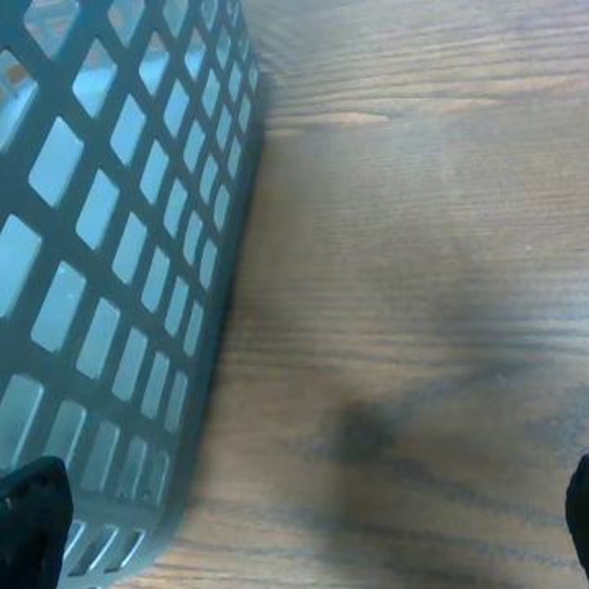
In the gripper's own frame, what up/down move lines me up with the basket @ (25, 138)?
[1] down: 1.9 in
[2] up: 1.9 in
[2] up: 1.9 in
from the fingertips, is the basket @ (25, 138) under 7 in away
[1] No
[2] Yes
[2] Yes
